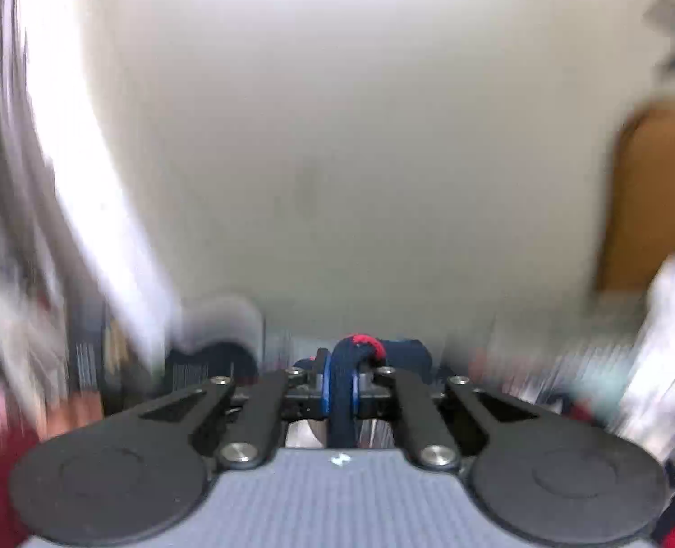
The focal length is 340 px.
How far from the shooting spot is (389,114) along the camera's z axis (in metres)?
0.25

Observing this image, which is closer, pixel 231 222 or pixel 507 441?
pixel 507 441

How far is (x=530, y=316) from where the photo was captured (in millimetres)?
269

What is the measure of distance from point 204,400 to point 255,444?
27 millimetres

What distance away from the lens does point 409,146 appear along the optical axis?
0.838ft

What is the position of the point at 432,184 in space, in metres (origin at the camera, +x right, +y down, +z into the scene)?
(0.078, -0.074, 0.263)

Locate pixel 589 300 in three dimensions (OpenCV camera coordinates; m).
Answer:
(0.216, 0.020, 0.228)

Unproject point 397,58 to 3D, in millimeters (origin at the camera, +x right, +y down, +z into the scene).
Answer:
(45, -169, 220)

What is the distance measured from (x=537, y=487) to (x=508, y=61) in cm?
24.6

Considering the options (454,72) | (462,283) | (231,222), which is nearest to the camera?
(454,72)

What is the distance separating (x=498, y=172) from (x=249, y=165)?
0.854 feet

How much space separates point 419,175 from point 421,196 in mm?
18

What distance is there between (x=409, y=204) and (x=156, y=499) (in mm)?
277

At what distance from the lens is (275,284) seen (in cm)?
43.4

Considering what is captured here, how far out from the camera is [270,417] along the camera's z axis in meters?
0.07

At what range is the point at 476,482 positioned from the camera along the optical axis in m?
0.05

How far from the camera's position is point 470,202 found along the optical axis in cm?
25.3

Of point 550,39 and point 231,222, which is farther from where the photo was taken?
point 231,222

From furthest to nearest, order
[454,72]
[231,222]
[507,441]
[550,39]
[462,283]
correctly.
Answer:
1. [231,222]
2. [462,283]
3. [454,72]
4. [550,39]
5. [507,441]

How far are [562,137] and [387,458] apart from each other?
0.781ft

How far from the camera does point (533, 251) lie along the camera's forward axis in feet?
0.79

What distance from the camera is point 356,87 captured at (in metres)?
0.25
